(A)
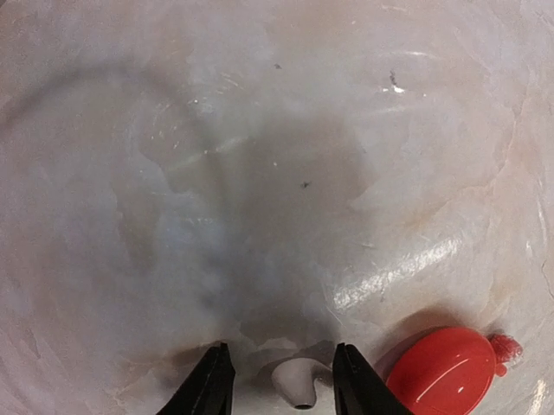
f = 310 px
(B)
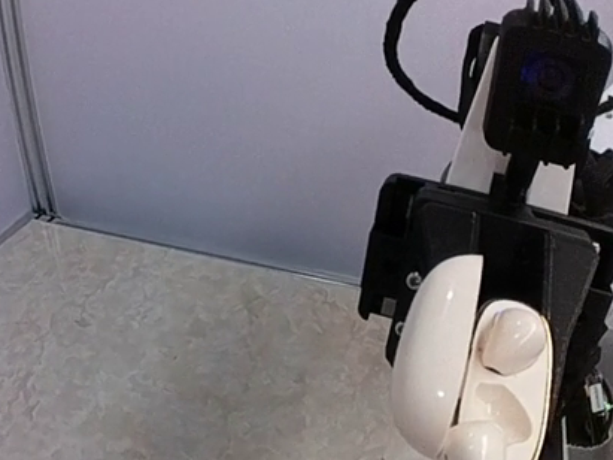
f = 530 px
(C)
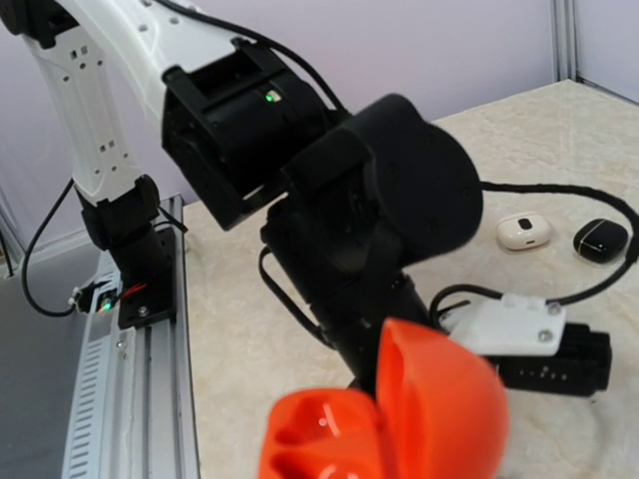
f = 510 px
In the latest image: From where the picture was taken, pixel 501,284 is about 18.3 inches away.
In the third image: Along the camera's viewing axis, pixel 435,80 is 32.9 inches out.
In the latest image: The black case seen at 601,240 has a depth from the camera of 17.5 inches.
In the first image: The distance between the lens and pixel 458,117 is 3.6 inches.
